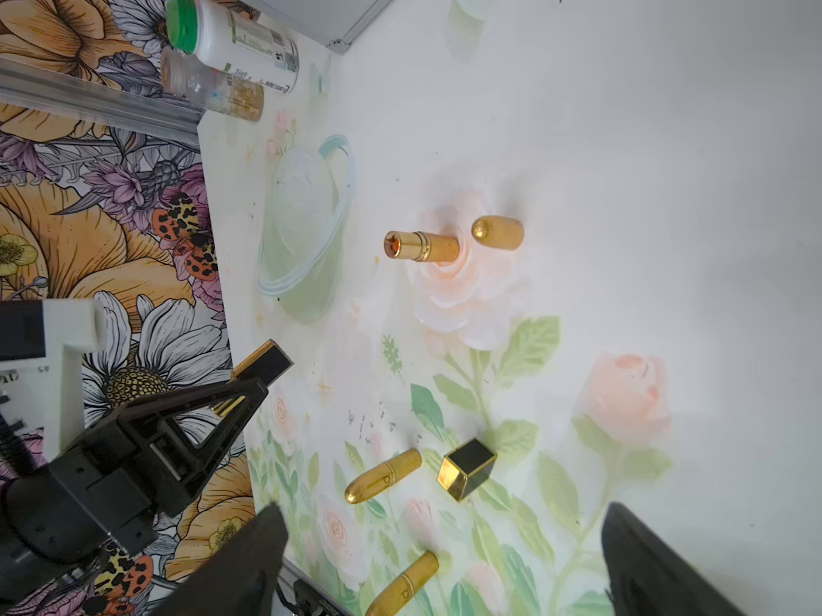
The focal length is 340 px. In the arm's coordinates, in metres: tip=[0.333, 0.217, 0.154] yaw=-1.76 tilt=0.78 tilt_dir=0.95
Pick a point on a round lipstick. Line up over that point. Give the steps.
Round lipstick: at (422, 247)
Going straight down, the gripper lands at: (609, 383)
Gap right in the image ≈ -0.113 m
Gap up in the image ≈ 0.073 m
Image right, in the arm's axes = (cos(yaw), sin(yaw)) = (cos(-1.76), sin(-1.76)) = (-0.188, -0.982)
Image up, in the arm's axes = (-sin(yaw), cos(yaw)) = (0.982, -0.188)
Move = gap right * image right + gap up * image up = -0.113 * (-0.188, -0.982) + 0.073 * (0.982, -0.188) = (0.093, 0.097) m
New position = tip + move = (0.333, 0.217) + (0.093, 0.097) = (0.426, 0.314) m
Length of the move = sqrt(0.093^2 + 0.097^2) = 0.134 m
Lined up to begin with (within 0.02 m)? 0.134 >= 0.02, so no
